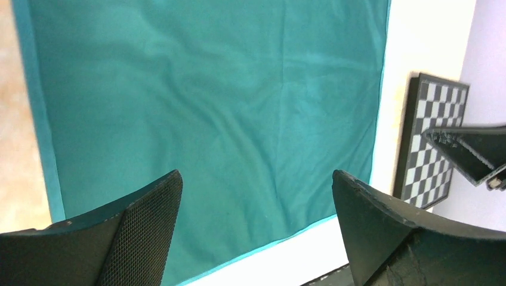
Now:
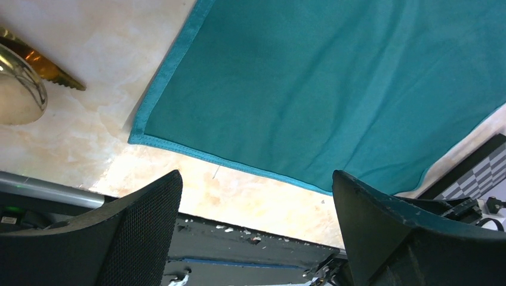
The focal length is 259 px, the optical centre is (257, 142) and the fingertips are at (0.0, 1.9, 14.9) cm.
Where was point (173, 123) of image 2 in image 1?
out of view
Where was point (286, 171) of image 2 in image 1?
[235, 252]
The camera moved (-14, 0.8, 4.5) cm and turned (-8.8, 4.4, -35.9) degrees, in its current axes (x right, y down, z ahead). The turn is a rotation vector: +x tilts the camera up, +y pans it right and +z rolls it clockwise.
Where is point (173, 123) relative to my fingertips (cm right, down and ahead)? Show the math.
Same point in image 1: out of view, so can't triangulate
Depth by eye ≈ 18.5 cm
Right of the camera = (x − centre x) × depth ÷ focal length = (173 − 257) × 18.5 ÷ 259 = -6.0 cm
Down from the camera = (y − centre y) × depth ÷ focal length = (123 − 142) × 18.5 ÷ 259 = -1.4 cm
Offset = (right, down, depth) − fingertips = (-6.0, -1.4, 18.5) − (0.0, 1.9, 14.9) = (-6.0, -3.3, 3.6) cm
Is that point where the fingertips would close? no
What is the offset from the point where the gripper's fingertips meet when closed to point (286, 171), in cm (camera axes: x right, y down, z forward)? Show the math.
Same point in image 1: (235, 252)
Lens distortion: small
Without the rotation = (235, 252) rotated by (8.8, -4.4, 35.9) degrees = (170, 173)
Parallax in x = 170 − 286 = -116 px
Pixels from centre = 170 − 257 = -87 px
Depth = (focal length × move right − pixels from centre × move ahead) ÷ parallax = (259 × (-14) − (-87) × 4.5) ÷ (-116) = (-3626 − (-391.5)) ÷ (-116) = -3234.5 ÷ (-116) = 27.9 cm
Right of the camera = (x − centre x) × depth ÷ focal length = (286 − 257) × 27.9 ÷ 259 = 3.1 cm
Down from the camera = (y − centre y) × depth ÷ focal length = (171 − 142) × 27.9 ÷ 259 = 3.1 cm
Offset = (right, down, depth) − fingertips = (3.1, 3.1, 27.9) − (0.0, 1.9, 14.9) = (3.1, 1.2, 13.0) cm
Is that point where the fingertips would close? no
